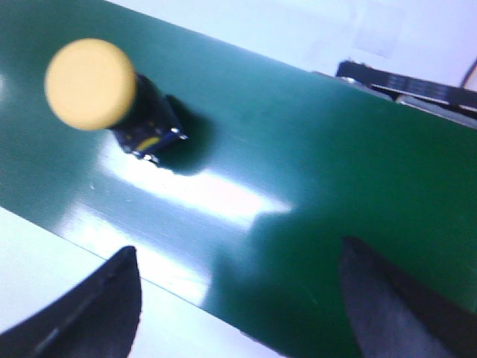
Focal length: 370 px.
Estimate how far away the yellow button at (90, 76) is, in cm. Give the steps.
Physical size ~ 3.5 cm
Edge pixels: (90, 39), (90, 129)
Size in pixels = 129 - 39 = 90 px
Depth = focal length * physical size / size in pixels = 370 * 3.5 / 90 = 14.4 cm
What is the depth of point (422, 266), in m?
0.194
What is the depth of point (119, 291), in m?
0.095
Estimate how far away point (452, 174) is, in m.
0.197
